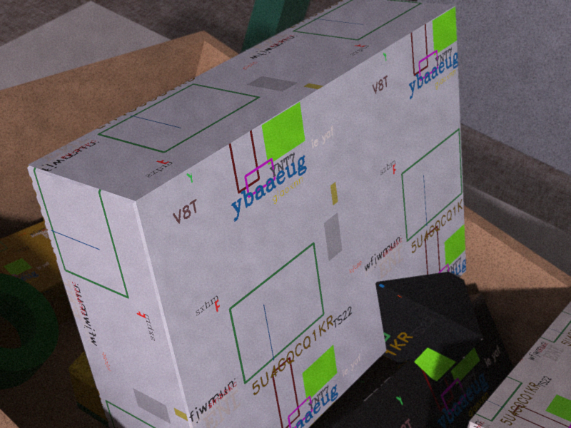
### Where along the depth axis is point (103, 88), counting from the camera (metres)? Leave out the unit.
0.526

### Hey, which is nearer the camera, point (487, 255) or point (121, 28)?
point (487, 255)

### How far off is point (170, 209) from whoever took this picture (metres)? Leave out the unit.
0.296

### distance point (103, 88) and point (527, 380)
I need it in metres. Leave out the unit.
0.298

